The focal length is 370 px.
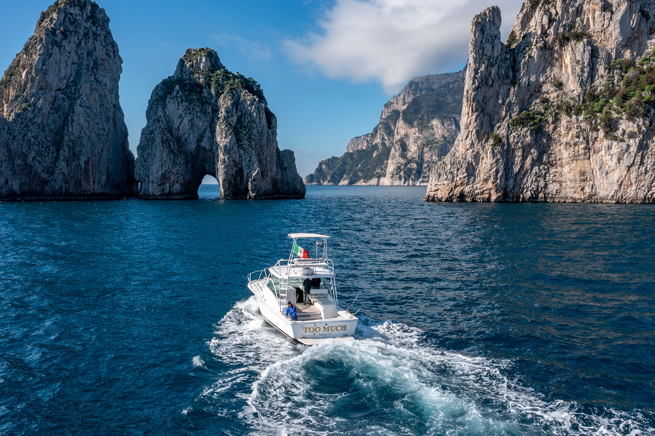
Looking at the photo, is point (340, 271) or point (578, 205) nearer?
point (340, 271)

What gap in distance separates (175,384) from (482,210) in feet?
210

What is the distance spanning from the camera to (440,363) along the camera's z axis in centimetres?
1452

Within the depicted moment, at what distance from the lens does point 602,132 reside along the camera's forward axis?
74480mm

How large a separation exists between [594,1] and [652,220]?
190ft

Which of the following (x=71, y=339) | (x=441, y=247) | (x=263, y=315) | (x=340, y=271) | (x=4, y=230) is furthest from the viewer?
(x=4, y=230)

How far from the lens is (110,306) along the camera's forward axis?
20351 mm

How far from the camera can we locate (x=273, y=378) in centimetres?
1343

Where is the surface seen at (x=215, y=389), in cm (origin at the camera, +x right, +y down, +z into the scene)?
(-387, 592, 1252)

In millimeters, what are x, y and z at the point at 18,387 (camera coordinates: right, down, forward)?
(-10843, 5940, 12569)

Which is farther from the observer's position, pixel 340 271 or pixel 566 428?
pixel 340 271

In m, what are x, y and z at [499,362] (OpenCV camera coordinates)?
(6.79, 5.71, 14.68)

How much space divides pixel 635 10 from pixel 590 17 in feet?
24.3

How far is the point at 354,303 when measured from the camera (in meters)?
21.7

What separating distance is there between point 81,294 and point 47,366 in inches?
370

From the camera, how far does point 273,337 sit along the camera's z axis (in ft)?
57.5

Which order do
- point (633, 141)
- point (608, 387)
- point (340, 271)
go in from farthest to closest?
point (633, 141) → point (340, 271) → point (608, 387)

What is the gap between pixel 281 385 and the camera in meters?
12.9

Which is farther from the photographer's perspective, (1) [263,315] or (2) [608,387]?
(1) [263,315]

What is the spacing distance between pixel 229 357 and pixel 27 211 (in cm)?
6553

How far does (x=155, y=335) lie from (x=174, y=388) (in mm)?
5102

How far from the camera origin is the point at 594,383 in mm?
13057

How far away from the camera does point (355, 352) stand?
50.2 ft
